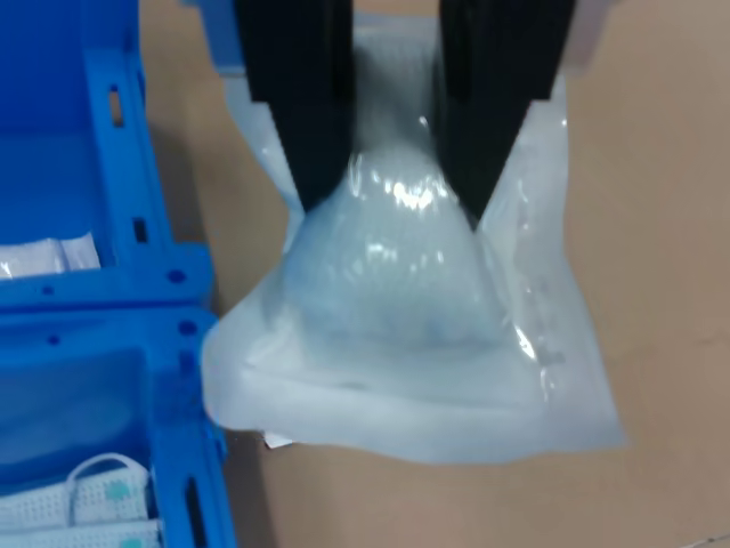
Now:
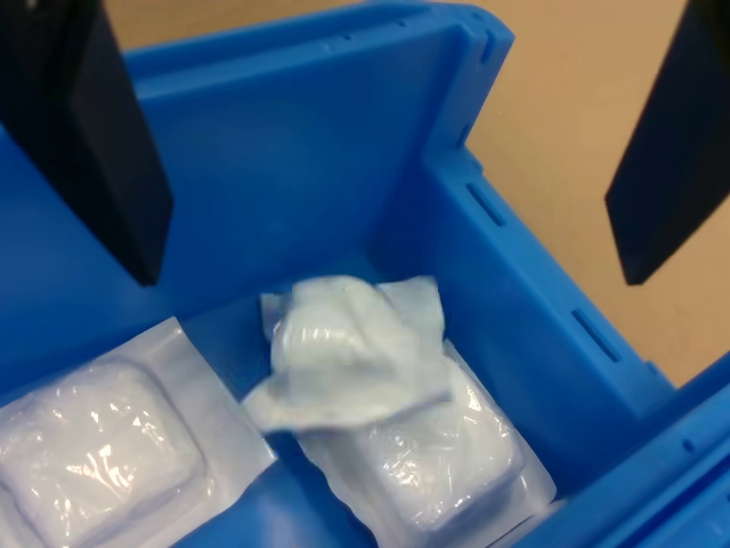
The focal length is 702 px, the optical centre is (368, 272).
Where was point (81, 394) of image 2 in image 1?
out of view
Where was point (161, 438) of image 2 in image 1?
out of view
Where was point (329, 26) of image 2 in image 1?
out of view
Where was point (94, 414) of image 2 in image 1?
out of view
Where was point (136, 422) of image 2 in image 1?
out of view
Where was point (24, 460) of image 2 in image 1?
out of view
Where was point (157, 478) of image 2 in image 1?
out of view
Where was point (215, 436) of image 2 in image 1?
out of view
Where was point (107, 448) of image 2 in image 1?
out of view
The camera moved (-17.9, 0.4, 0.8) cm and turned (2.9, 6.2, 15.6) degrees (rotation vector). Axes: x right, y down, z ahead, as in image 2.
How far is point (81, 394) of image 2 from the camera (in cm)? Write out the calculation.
In image 1: out of view, so can't triangulate
Depth by eye: about 23.3 cm
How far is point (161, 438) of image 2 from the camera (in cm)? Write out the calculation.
In image 1: out of view, so can't triangulate
Depth by eye: about 23.5 cm
